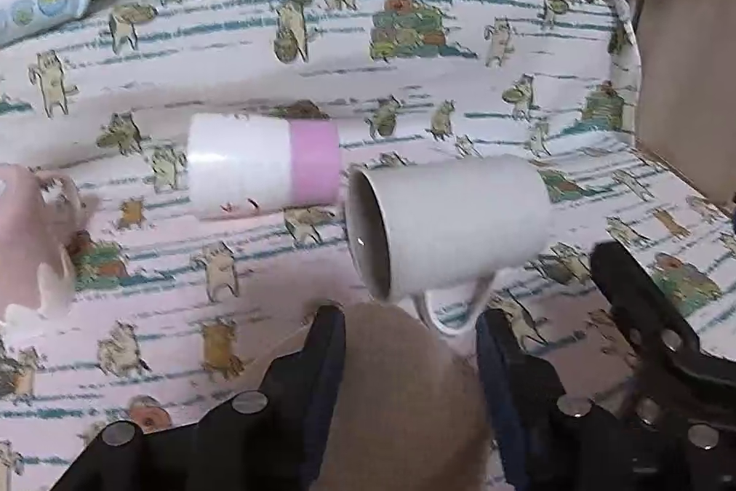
The camera is separated from the pink mug near [27, 278] by 19.2 centimeters.
The distance separating the white-and-pink cup near [249, 166] and the white mug near [438, 225] is roughly 13.6 centimeters.
Relative to the camera, the white-and-pink cup near [249, 166] sits at a depth of 28.4 centimeters.
The width of the white mug near [438, 225] is 12.8 centimeters.
Width-wise, the white-and-pink cup near [249, 166] comes in at 6.7 centimeters.
